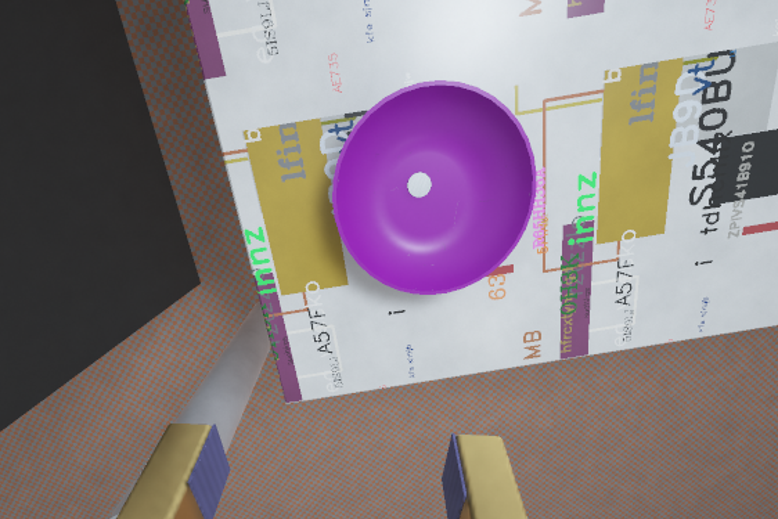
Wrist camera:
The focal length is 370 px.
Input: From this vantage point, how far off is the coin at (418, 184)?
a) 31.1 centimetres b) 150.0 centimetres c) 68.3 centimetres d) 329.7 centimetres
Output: a
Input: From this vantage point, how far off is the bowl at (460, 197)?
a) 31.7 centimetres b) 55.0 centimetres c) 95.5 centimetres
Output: a
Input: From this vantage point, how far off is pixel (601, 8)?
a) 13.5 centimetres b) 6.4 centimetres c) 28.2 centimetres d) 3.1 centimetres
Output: c
